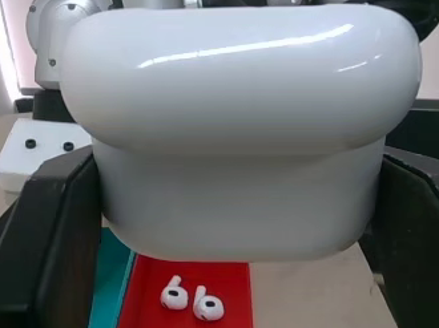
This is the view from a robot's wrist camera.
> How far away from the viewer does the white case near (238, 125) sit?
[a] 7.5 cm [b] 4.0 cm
[a] 7.5 cm
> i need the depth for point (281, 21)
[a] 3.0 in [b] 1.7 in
[a] 3.0 in
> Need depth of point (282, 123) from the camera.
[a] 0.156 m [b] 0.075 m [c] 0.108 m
[b] 0.075 m
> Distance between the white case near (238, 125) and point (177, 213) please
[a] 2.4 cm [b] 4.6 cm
[a] 2.4 cm
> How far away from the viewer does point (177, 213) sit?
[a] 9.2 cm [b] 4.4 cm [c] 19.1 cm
[a] 9.2 cm
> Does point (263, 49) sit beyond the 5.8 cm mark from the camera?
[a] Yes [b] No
[a] Yes
